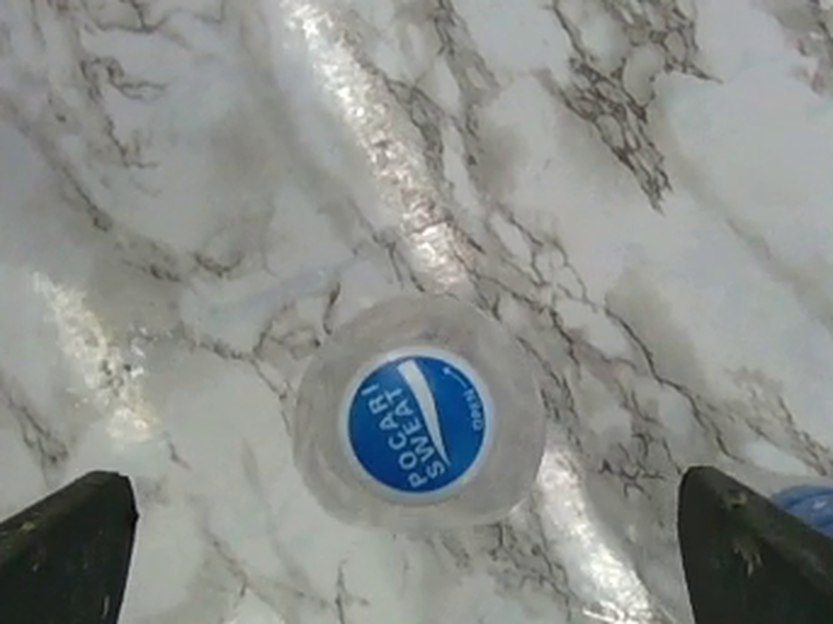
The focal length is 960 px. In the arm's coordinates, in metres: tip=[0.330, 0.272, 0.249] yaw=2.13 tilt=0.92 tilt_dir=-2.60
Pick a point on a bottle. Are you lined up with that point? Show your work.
Bottle: pixel (421, 401)
Where the gripper would land if lowered straight down: (404, 482)
Offset right in the picture ≈ 0.003 m
Offset up in the picture ≈ 0.014 m
Picture right, in the arm's axes = (cos(yaw), sin(yaw)) = (cos(2.13), sin(2.13)) = (-0.531, 0.848)
Picture up, in the arm's axes = (-sin(yaw), cos(yaw)) = (-0.848, -0.531)
Move = offset right · picture right + offset up · picture up = 0.003 · (-0.531, 0.848) + 0.014 · (-0.848, -0.531) = (-0.013, -0.005) m
Goal = tip + move = (0.330, 0.272) + (-0.013, -0.005) = (0.317, 0.267) m
Length of the move = √((-0.013)² + (-0.005)²) = 0.014 m
Lined up (within 0.02 m)? 0.014 < 0.02, so yes
